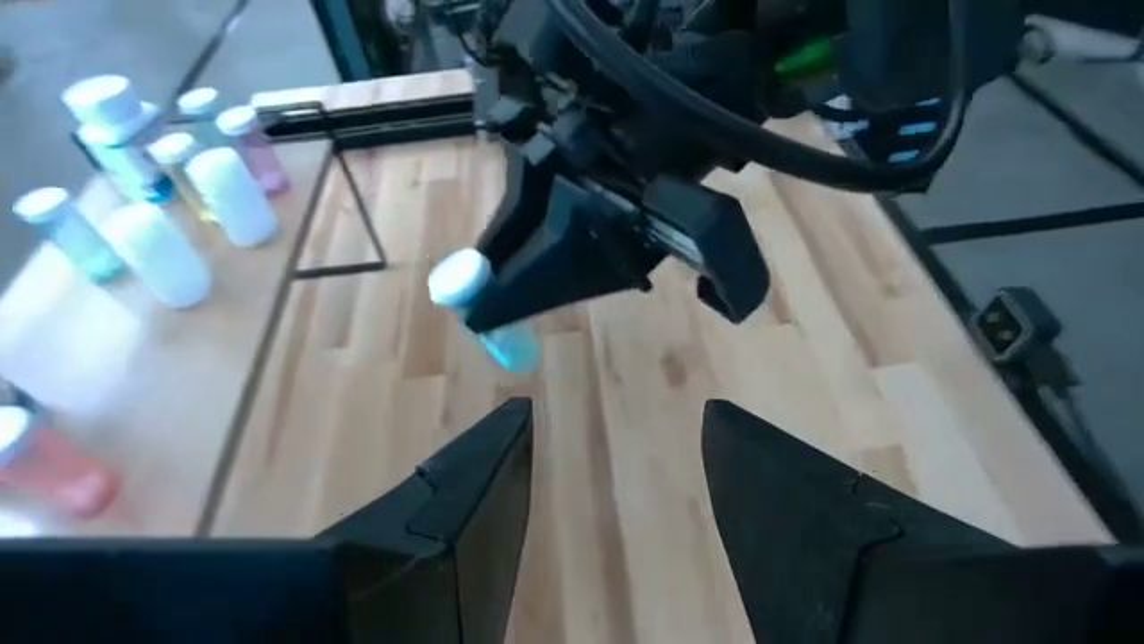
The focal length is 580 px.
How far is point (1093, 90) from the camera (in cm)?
231.6
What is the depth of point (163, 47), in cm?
296.2
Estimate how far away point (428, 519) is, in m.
0.06
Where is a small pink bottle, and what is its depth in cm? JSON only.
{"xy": [236, 122], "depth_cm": 40.2}
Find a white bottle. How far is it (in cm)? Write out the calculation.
Location: (220, 177)
Opposite edges: (211, 210), (256, 181)
Size in pixels = sqrt((256 - 211)^2 + (210 - 181)^2) = 54 px
Physical size ≈ 3.4 cm
Depth = focal length * physical size / size in pixels = 580 * 3.4 / 54 = 36.5 cm
